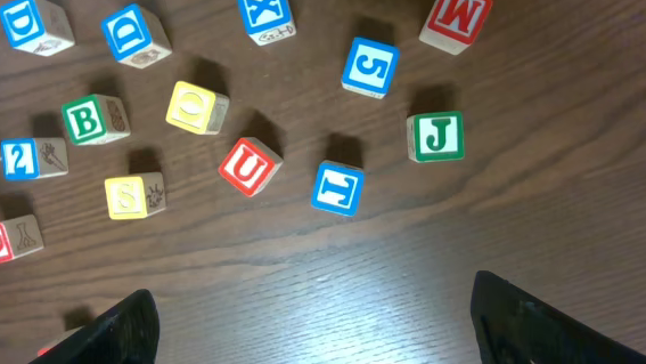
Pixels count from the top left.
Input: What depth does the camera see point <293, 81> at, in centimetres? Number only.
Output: 27.0
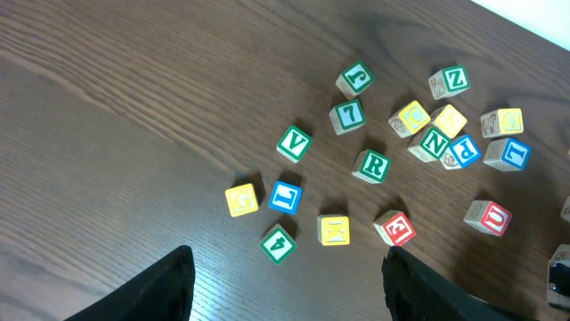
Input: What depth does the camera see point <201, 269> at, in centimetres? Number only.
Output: 33.3
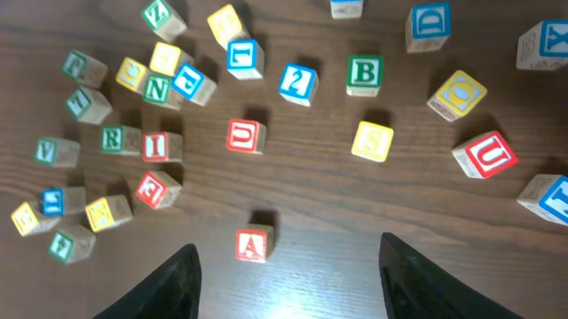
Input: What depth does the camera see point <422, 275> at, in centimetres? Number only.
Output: 6.7
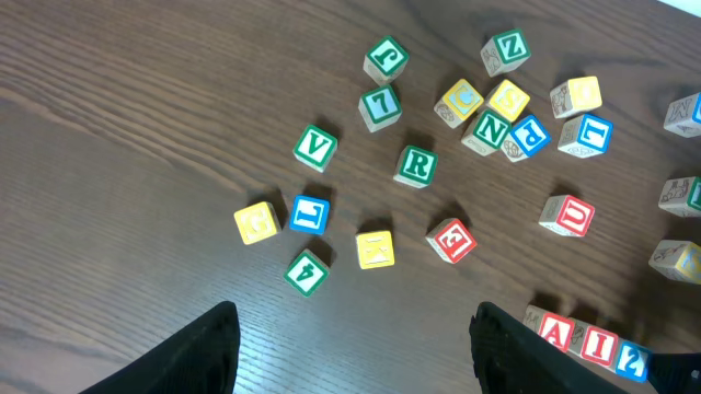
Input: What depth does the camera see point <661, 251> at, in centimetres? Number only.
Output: 35.1
